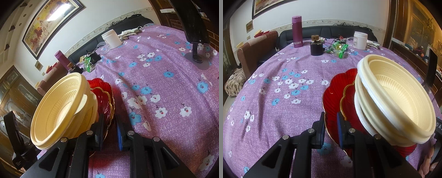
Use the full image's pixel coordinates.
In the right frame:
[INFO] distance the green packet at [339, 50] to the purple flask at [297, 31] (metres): 0.32
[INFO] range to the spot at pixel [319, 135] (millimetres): 69
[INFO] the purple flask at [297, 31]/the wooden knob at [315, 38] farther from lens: purple flask
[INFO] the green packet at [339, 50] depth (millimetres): 324
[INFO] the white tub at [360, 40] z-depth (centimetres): 40
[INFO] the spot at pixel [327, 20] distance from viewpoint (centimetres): 116
